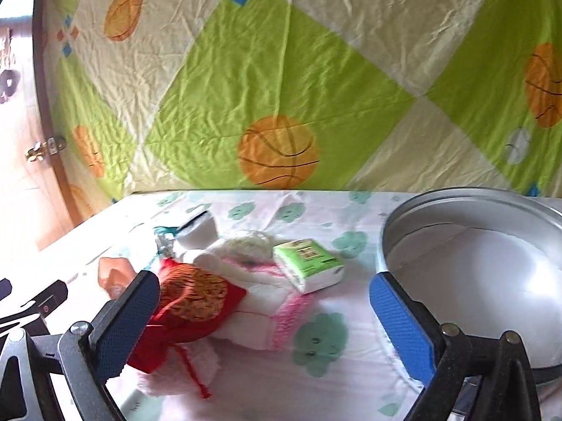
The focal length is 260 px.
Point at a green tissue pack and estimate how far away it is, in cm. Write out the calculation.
Position in the image: (309, 259)
Edge pixels: (288, 279), (325, 248)
Size in the image = sqrt((325 - 288)^2 + (279 - 248)^2) = 48 px
True size: about 5.2 cm
Depth = focal length * true size / size in the image = 260 * 5.2 / 48 = 28.2 cm
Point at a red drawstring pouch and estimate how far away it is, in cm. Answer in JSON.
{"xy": [193, 301], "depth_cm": 17.7}
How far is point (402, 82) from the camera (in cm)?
32.3
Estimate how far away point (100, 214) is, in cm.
55.6
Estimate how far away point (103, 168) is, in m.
0.631
